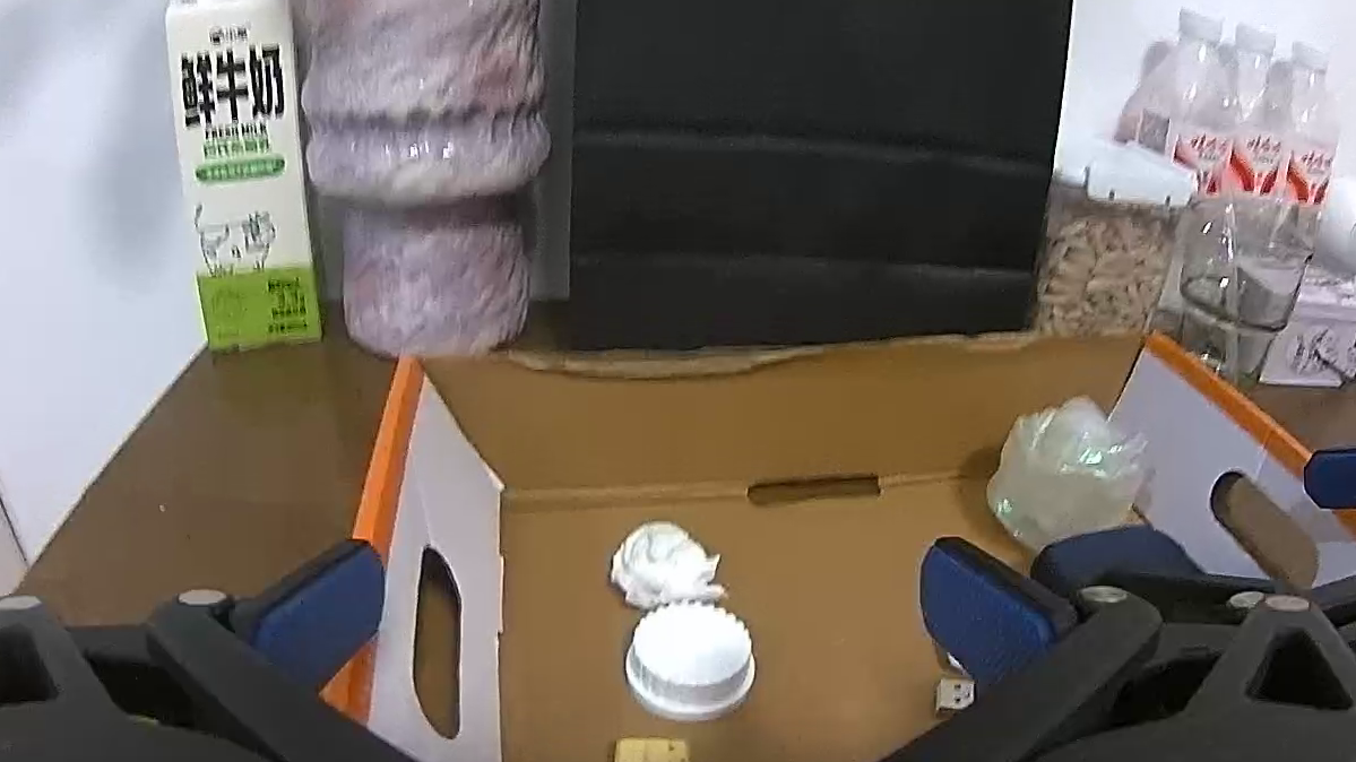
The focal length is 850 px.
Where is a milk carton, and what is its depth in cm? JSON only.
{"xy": [230, 22], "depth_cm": 38.7}
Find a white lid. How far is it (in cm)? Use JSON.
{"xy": [1110, 170], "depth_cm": 41.6}
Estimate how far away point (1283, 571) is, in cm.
25.1
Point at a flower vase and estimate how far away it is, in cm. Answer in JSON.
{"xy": [424, 83], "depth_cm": 37.7}
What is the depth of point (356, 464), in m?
0.37
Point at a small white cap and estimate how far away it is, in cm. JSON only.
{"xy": [689, 669], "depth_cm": 24.6}
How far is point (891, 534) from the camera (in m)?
0.33
